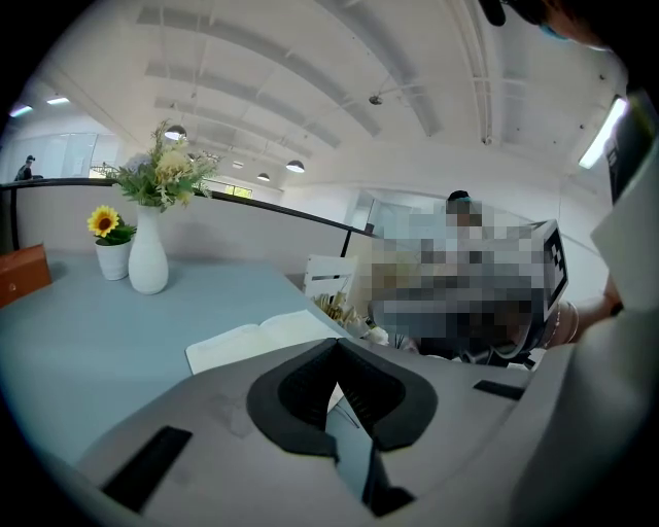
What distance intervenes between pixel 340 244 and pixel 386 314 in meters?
0.953

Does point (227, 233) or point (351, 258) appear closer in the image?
point (227, 233)

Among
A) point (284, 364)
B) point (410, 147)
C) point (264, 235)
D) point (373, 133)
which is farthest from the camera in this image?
point (373, 133)

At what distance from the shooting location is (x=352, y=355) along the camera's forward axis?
86 millimetres

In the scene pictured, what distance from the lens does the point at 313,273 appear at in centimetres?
72.9

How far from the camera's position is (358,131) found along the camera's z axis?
3343 mm

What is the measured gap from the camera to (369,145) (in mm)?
3525

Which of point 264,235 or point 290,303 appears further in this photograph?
point 264,235

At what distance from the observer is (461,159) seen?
2208 mm

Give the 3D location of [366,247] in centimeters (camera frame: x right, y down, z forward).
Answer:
(26.7, -13.2, 125.6)

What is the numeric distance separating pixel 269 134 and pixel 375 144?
3.129 metres

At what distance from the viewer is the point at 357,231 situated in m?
1.152

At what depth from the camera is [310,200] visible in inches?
195.59

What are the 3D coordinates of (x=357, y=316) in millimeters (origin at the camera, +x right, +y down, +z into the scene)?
(116, 253, 717)

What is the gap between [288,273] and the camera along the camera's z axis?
2.740 feet

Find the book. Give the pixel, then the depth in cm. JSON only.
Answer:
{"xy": [263, 338], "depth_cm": 26.3}

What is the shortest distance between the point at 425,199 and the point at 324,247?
130.24 inches

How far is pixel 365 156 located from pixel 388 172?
88.7 centimetres
